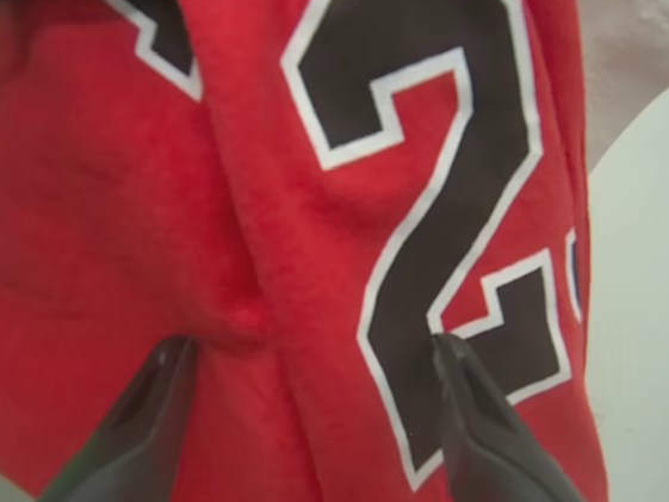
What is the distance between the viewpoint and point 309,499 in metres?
0.120

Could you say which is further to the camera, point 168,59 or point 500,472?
point 168,59

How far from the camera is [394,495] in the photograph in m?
0.117

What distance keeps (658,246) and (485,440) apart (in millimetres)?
494

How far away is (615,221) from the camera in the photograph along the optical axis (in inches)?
20.92

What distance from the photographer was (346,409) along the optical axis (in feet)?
0.380

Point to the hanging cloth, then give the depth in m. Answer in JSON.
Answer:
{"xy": [107, 221], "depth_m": 0.116}

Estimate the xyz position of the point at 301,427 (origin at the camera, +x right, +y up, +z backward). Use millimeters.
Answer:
(-7, -37, -120)

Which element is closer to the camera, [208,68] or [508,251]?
[208,68]

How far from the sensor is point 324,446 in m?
0.116

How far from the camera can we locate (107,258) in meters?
0.119

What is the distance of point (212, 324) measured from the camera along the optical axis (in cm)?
11.7

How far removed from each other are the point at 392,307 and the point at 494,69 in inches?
2.04

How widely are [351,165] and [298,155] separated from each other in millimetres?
11

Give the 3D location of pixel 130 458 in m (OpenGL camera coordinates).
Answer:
(-0.031, -0.031, -0.084)

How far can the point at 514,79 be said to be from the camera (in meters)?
0.125

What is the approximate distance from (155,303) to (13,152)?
1.55 inches
